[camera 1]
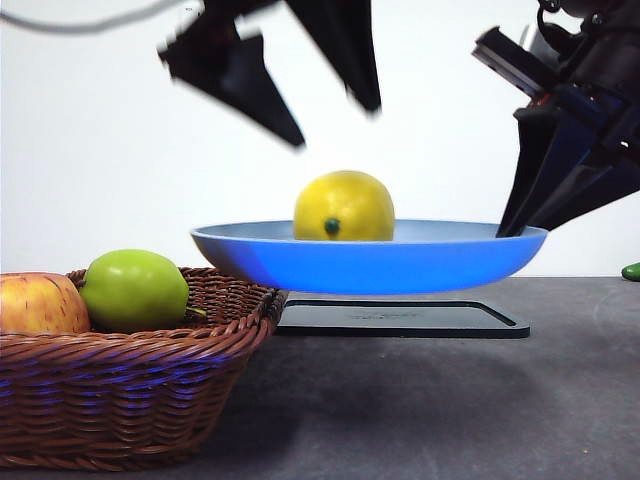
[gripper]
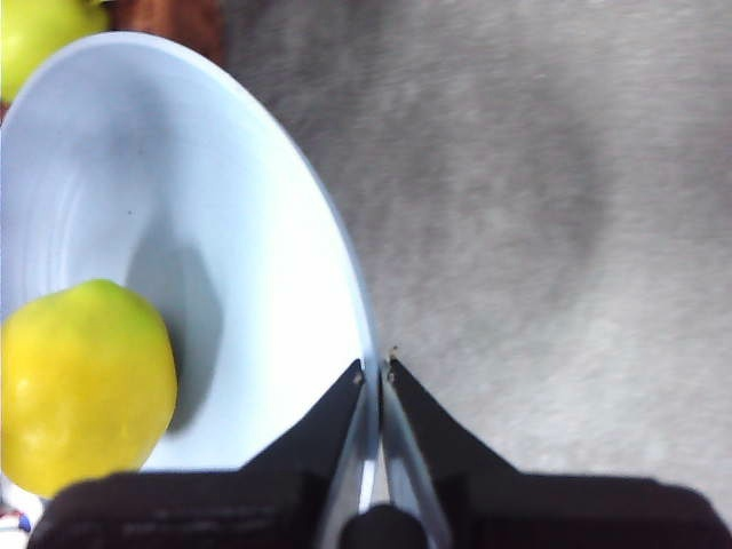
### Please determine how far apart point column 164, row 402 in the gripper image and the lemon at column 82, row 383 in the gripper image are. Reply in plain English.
It comes to 1.2 in.

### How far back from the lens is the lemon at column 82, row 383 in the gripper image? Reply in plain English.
Around 6.6 in.

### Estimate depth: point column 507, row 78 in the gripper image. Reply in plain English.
Point column 507, row 78 in the gripper image sits about 7.9 in away.

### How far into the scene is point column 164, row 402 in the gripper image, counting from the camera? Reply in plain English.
7.5 in or so.

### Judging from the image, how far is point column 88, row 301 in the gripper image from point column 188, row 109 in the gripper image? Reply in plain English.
The distance is about 3.0 in.

